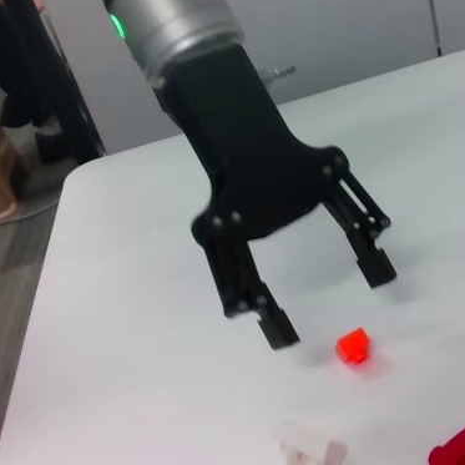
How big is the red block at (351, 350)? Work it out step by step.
Real size ≈ 1.9 cm
Edge pixels: (339, 357), (370, 341)
Apparent size = √((370 − 339)² + (357 − 341)²) = 35 px
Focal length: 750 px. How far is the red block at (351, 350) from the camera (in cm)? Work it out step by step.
Depth = focal length × real size ÷ apparent size = 750 × 1.9 ÷ 35 = 40.7 cm
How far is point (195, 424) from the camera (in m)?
0.395
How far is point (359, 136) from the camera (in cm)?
61.0
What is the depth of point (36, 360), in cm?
47.2
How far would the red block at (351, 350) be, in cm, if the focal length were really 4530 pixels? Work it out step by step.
Depth = focal length × real size ÷ apparent size = 4530 × 1.9 ÷ 35 = 245.9 cm
